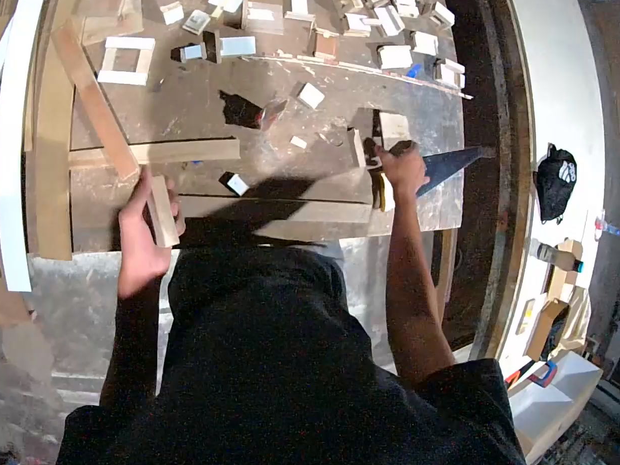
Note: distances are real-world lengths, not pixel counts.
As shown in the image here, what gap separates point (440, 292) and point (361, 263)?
50.4 centimetres

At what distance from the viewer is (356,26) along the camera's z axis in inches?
23.39

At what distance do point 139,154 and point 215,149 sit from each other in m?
0.157

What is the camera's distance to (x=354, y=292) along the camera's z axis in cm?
163.9

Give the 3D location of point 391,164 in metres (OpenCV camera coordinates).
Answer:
(0.160, -0.127, 0.578)

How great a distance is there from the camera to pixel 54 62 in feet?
1.338

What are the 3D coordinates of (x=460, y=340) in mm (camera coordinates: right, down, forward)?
(932, 644, 1637)

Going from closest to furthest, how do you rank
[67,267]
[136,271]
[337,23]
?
[136,271], [337,23], [67,267]

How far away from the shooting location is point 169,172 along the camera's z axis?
571mm

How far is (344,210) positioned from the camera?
702 mm

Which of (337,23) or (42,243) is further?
(337,23)

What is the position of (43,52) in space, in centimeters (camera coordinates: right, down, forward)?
(-55.8, -39.5, 39.9)

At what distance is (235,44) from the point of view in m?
0.546

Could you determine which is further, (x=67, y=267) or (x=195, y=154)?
(x=67, y=267)

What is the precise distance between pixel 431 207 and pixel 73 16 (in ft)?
3.191

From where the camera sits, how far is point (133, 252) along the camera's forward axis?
1.009 ft

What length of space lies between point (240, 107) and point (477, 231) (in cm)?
143.9

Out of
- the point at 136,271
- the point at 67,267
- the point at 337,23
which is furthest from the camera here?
the point at 67,267

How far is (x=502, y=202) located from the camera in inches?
43.04

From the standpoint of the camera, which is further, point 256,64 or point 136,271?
point 256,64

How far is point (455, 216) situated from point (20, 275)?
1.106 m

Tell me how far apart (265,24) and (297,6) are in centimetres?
9.9

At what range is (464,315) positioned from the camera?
1625 mm
